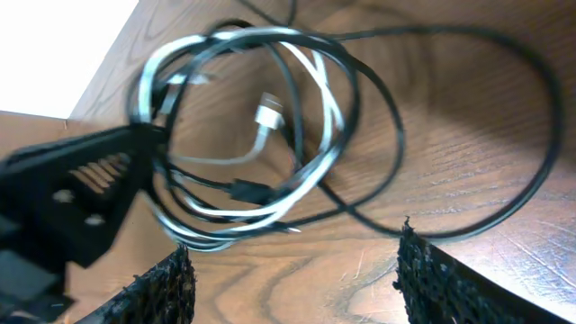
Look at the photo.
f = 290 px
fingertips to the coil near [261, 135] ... 0.230 meters
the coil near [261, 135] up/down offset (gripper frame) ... down 0.035 meters
